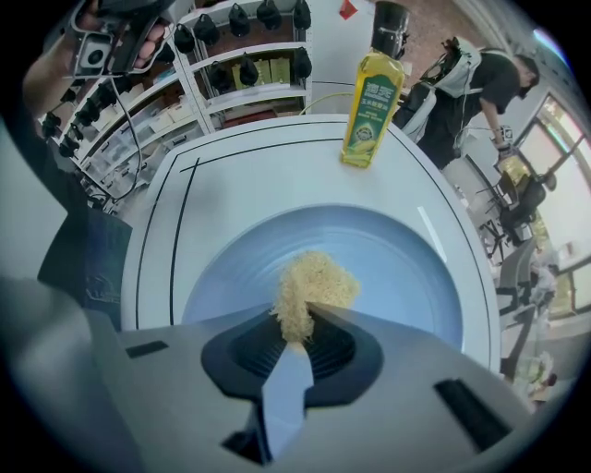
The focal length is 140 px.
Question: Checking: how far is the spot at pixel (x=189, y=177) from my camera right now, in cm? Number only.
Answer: 20.5

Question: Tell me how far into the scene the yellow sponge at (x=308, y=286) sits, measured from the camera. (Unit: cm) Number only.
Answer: 10.9

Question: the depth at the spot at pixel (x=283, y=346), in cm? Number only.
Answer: 9.2

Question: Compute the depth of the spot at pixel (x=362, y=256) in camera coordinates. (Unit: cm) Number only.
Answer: 12.6

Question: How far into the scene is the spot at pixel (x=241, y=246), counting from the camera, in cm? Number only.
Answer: 11.4

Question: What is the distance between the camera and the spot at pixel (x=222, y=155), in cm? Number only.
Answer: 22.2

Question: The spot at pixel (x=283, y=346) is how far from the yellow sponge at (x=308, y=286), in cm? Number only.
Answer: 5.3

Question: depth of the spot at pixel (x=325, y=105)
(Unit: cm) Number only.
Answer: 106.8

